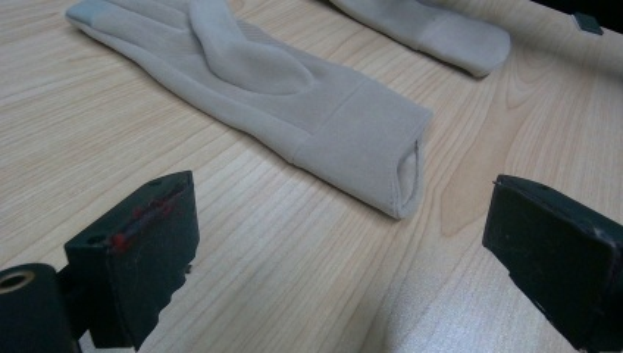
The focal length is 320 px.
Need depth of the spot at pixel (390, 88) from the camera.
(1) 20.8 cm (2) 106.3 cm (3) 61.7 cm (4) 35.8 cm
(1) 20.8 cm
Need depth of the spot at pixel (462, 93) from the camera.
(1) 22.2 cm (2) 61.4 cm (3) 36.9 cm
(1) 22.2 cm
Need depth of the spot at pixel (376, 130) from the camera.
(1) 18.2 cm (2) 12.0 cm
(1) 18.2 cm
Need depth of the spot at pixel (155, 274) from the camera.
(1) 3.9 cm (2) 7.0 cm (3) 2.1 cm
(2) 7.0 cm
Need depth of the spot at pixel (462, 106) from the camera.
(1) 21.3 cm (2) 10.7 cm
(1) 21.3 cm
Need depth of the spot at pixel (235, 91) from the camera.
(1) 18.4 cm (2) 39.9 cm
(1) 18.4 cm
